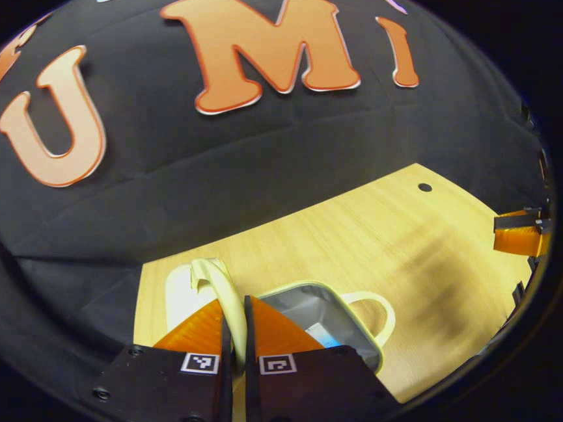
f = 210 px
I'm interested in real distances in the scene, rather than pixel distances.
* **point (146, 73) to point (230, 326) straight line:** 394 millimetres
* **line length point (304, 76) to point (228, 175):** 294 millimetres
* **point (146, 73) distance from viewpoint:** 213 millimetres
* **point (226, 57) camera distance:** 255 millimetres
* **point (228, 175) depth from viewpoint:** 432 millimetres
* **less depth (point (230, 326) vs point (304, 76)):** point (230, 326)
* **point (281, 339) / point (281, 277) distance:** 486 millimetres
* **viewer distance to point (281, 277):** 554 millimetres
